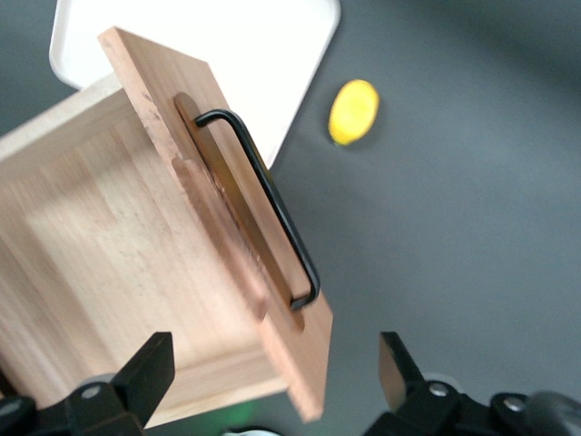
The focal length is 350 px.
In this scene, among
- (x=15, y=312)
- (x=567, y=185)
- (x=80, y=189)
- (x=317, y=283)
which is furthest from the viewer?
(x=567, y=185)

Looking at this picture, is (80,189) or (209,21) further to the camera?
(209,21)

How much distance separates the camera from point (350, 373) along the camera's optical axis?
0.61 metres

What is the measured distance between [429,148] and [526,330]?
32.1cm

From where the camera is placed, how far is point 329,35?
45.4 cm

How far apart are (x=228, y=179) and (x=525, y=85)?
42.3 centimetres

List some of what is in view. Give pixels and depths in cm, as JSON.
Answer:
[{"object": "handle", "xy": [270, 189], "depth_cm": 20.2}]

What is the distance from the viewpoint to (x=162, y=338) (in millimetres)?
131

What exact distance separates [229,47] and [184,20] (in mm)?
73

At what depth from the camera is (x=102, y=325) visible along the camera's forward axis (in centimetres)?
36.3

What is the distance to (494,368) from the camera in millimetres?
560

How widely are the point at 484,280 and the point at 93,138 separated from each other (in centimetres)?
53.3

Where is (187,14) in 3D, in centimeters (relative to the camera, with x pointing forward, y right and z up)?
(47.9, -14.8, 28.1)

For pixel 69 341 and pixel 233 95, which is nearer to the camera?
pixel 69 341

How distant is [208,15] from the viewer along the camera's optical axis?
0.47 m

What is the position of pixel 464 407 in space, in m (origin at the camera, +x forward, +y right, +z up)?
(0.092, 0.045, -0.050)

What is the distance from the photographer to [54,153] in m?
0.29

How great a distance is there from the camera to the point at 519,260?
0.50 meters
